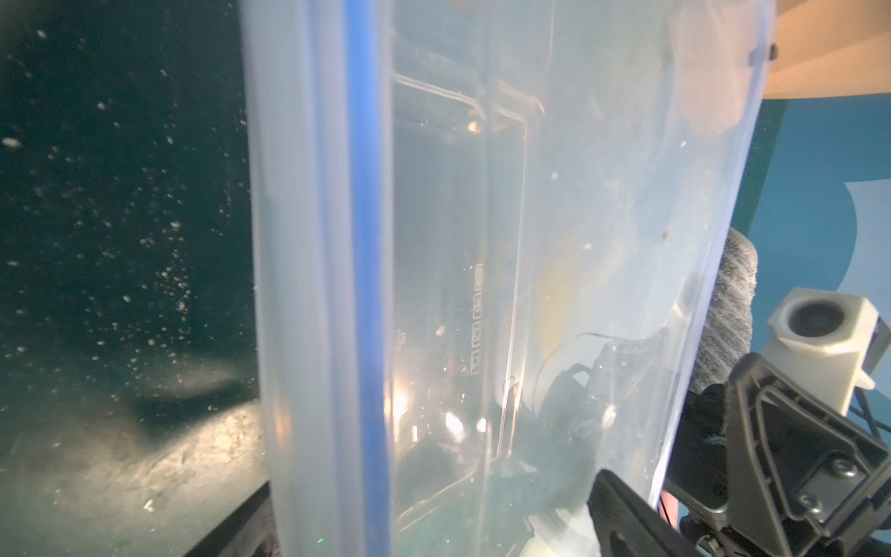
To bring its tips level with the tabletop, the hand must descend six centimetres.
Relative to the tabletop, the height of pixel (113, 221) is zero centimetres.
